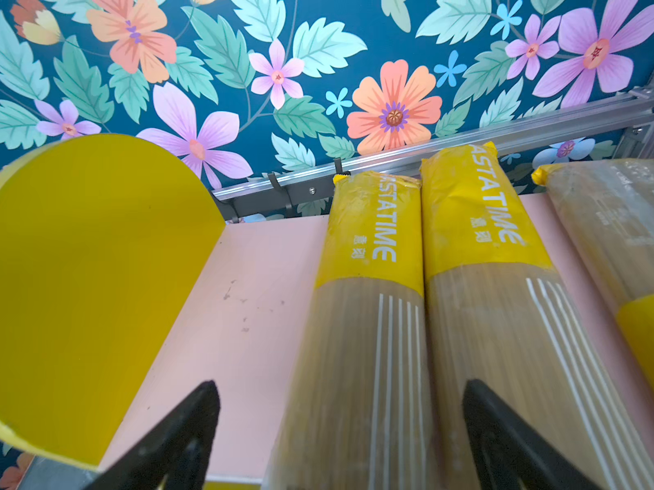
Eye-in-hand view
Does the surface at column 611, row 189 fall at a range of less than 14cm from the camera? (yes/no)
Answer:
no
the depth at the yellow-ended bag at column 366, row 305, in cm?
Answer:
about 15.8cm
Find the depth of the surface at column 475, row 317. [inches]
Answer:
about 5.6in
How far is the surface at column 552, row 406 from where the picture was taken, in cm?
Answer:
about 10.7cm
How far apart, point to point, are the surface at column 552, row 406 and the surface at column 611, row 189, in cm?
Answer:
about 17.2cm
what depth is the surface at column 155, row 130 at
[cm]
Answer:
about 33.0cm
